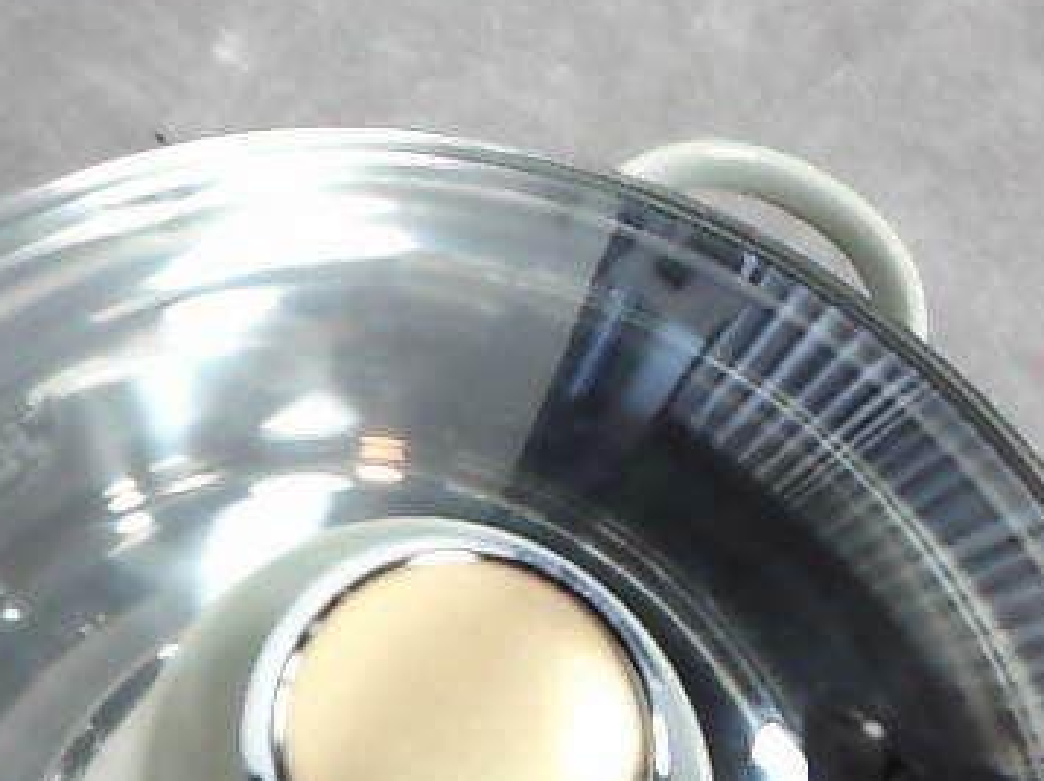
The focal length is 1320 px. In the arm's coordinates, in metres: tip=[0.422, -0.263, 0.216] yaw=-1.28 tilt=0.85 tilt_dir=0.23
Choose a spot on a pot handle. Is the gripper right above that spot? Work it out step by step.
Pot handle: pixel (707, 164)
Spot straight below the gripper: (358, 756)
Offset right in the image ~ 0.076 m
Offset up in the image ~ 0.143 m
Image right, in the arm's axes = (cos(yaw), sin(yaw)) = (cos(-1.28), sin(-1.28)) = (0.287, -0.958)
Image up, in the arm's axes = (-sin(yaw), cos(yaw)) = (0.958, 0.287)
Move = offset right * image right + offset up * image up = 0.076 * (0.287, -0.958) + 0.143 * (0.958, 0.287) = (0.159, -0.032) m
Goal = tip + move = (0.422, -0.263) + (0.159, -0.032) = (0.581, -0.295) m
Length of the move = sqrt(0.159**2 + (-0.032)**2) = 0.162 m
Lined up (within 0.02 m)? 0.162 >= 0.02, so no
